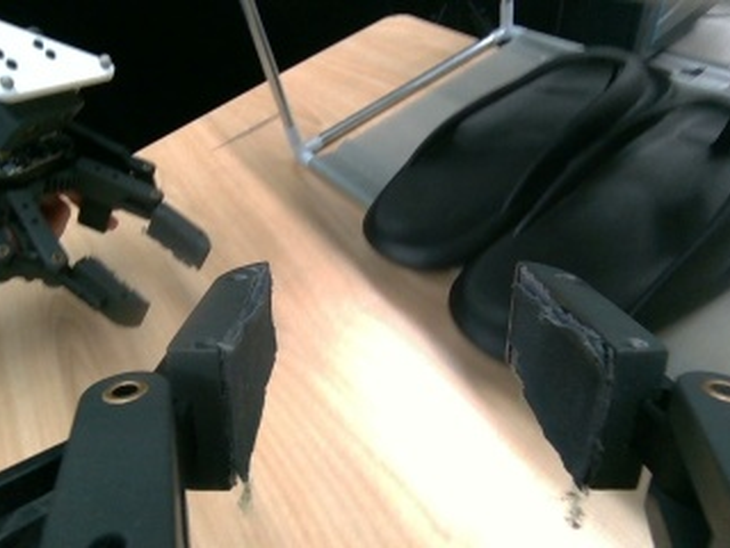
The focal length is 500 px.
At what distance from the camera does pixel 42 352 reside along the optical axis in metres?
0.354

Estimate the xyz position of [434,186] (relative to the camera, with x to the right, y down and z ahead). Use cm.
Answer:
(4.6, -5.8, 33.0)

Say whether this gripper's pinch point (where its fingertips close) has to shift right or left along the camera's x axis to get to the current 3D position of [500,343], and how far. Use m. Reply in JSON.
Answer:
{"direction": "right", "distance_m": 0.061}

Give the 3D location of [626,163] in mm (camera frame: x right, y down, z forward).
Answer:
(160, -68, 306)

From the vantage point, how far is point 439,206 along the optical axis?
316 mm

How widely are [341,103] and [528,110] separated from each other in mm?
205

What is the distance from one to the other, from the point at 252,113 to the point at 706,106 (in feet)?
1.289

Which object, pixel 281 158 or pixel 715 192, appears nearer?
pixel 715 192

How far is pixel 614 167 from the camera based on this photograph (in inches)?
12.02

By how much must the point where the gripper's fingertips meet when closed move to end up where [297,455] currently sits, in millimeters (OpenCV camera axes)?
(-43, 90, 156)

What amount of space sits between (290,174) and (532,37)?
28.0 cm

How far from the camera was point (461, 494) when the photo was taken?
0.788ft

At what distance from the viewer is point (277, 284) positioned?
352 millimetres

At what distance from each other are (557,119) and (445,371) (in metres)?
0.188

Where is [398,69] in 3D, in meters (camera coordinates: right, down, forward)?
(0.034, -0.211, 0.512)

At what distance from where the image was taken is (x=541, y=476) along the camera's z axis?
0.783 ft

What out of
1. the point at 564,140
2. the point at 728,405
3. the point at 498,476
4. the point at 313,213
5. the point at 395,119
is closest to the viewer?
the point at 728,405

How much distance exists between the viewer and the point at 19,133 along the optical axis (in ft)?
0.766

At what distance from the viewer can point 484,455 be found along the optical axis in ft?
0.821

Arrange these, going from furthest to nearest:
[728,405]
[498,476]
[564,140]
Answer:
[564,140] → [498,476] → [728,405]

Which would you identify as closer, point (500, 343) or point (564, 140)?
point (500, 343)

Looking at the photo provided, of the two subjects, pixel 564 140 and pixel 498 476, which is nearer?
pixel 498 476

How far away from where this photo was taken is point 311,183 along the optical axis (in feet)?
1.374

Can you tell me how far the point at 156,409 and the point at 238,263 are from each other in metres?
0.319

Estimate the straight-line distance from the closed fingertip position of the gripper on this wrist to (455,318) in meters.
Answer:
0.161

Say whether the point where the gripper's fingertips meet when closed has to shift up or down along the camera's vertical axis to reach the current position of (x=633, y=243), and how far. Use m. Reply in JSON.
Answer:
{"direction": "up", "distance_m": 0.025}

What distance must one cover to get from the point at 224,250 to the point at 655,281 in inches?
11.44
